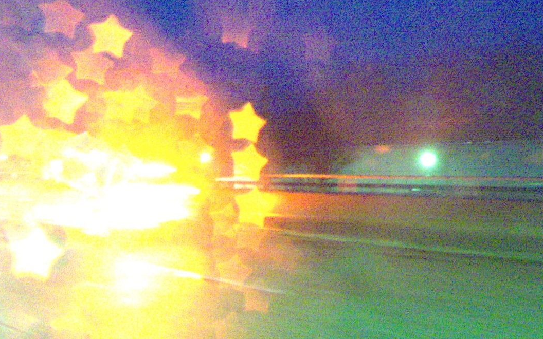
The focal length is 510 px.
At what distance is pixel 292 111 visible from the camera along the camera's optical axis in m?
41.7

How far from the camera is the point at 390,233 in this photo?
8.58m

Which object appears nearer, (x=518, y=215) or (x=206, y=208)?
(x=518, y=215)

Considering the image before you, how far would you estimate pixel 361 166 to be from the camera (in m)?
64.9

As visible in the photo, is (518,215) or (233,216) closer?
(518,215)

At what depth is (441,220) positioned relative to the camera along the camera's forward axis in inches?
320

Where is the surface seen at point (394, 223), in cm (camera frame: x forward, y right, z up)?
(867, 208, -87)

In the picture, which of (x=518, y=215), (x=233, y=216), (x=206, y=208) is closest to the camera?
(x=518, y=215)

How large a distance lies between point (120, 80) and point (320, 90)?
24.9m

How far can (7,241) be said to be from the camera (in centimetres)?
1001

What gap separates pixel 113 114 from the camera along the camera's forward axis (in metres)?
71.4

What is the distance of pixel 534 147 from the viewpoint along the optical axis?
198ft

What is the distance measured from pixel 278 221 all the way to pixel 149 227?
263cm

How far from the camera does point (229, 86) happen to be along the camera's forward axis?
79.5ft

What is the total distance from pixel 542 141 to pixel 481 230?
2362 inches

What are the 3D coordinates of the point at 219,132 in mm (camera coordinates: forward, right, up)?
(55310, -5647, 3906)

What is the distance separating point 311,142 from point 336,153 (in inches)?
103

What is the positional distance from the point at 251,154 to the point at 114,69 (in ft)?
93.5

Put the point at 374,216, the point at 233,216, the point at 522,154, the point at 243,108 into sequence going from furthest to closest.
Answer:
1. the point at 522,154
2. the point at 243,108
3. the point at 233,216
4. the point at 374,216

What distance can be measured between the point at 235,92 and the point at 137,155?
43891mm

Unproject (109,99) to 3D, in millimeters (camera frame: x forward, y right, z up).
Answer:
(20645, -6546, 2748)

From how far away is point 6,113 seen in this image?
32022 mm

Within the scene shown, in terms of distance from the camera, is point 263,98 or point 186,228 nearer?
point 186,228
